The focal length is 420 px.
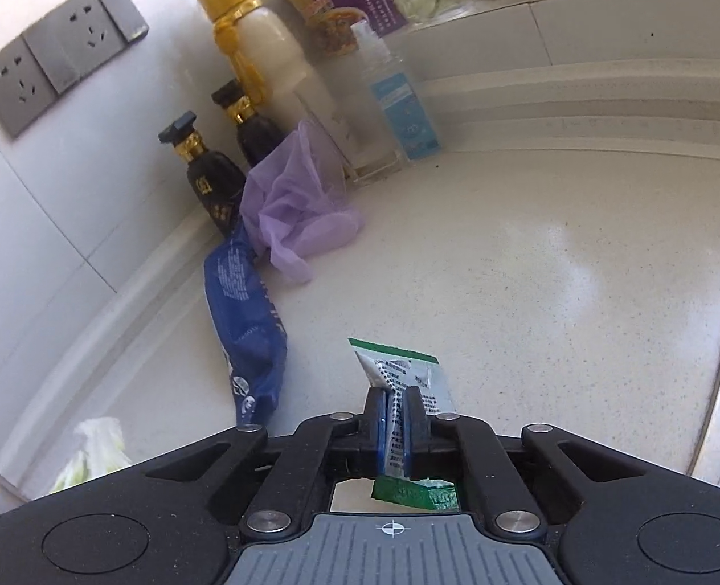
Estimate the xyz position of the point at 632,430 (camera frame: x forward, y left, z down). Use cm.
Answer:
(13.0, -10.1, 5.2)

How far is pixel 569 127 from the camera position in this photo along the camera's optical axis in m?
0.278

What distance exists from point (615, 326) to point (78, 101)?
466mm

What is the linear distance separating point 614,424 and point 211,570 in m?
0.148

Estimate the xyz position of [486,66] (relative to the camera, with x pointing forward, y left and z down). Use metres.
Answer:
(0.304, -0.100, -0.186)

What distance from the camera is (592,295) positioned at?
0.184 metres

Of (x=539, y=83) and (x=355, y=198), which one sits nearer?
(x=539, y=83)

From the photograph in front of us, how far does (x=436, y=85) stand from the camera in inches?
13.58

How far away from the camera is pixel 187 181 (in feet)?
1.356

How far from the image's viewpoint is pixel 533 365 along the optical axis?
0.578 ft

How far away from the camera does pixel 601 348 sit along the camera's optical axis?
0.162 metres

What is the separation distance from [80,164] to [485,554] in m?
0.440

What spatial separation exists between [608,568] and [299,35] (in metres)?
0.494

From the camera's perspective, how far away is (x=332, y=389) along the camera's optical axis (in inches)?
9.07

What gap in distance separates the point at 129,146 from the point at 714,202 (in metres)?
0.480

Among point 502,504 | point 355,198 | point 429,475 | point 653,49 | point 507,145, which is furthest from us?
point 355,198

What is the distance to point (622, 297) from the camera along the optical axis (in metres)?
0.173

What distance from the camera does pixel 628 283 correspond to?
176 millimetres

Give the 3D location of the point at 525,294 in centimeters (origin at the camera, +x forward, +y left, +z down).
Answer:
(20.8, -8.5, 0.1)

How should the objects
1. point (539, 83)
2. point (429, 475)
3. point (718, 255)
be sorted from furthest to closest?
1. point (539, 83)
2. point (718, 255)
3. point (429, 475)

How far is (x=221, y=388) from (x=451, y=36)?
12.90 inches

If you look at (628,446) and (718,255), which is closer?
(628,446)

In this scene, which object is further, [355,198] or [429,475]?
[355,198]
